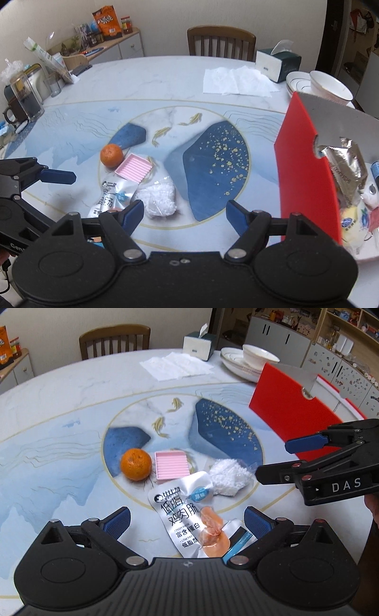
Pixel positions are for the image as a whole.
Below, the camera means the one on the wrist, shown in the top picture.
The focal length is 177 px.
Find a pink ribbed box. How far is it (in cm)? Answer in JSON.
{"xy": [134, 168], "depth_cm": 26.4}
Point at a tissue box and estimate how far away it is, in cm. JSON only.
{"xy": [277, 63], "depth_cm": 36.9}
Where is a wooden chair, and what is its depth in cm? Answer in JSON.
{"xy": [221, 32], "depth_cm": 89.5}
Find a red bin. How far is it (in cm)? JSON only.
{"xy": [305, 170], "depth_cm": 15.4}
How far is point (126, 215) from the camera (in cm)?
10.0
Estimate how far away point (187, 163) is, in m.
0.266
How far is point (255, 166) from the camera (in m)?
0.255
